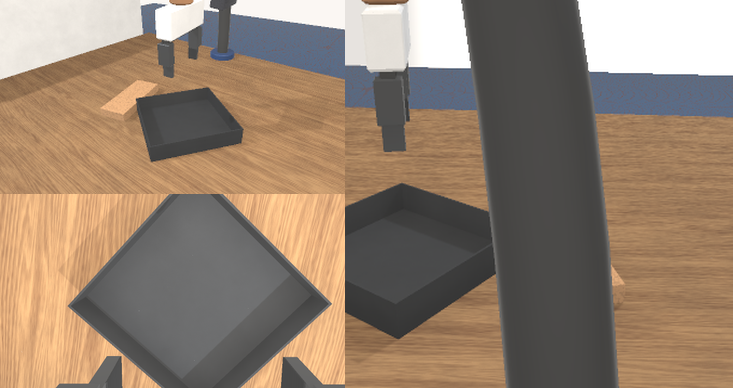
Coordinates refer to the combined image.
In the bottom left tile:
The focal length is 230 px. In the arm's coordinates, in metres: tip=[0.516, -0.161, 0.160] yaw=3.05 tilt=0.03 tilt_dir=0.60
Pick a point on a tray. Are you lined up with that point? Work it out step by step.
Tray: at (199, 297)
Going straight down, the gripper lands at: (197, 300)
Gap right in the picture ~ 0.003 m
Gap up in the picture ~ 0.004 m
Picture right, in the arm's axes = (cos(yaw), sin(yaw)) = (cos(3.05), sin(3.05)) = (-0.996, 0.091)
Picture up, in the arm's axes = (-sin(yaw), cos(yaw)) = (-0.091, -0.996)
Move = gap right * picture right + gap up * picture up = 0.003 * (-0.996, 0.091) + 0.004 * (-0.091, -0.996) = (-0.003, -0.004) m
Target = tip + move = (0.516, -0.161) + (-0.003, -0.004) = (0.513, -0.165) m
Distance to move = sqrt((-0.003)**2 + (-0.004)**2) = 0.005 m
Lined up (within 0.02 m)? 0.005 < 0.02, so yes
